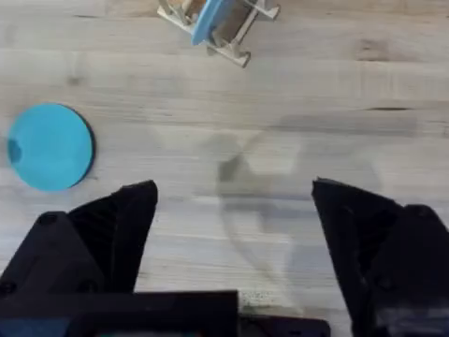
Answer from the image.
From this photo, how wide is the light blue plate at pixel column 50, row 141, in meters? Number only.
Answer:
0.117
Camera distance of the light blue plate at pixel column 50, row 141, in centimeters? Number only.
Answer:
45.1
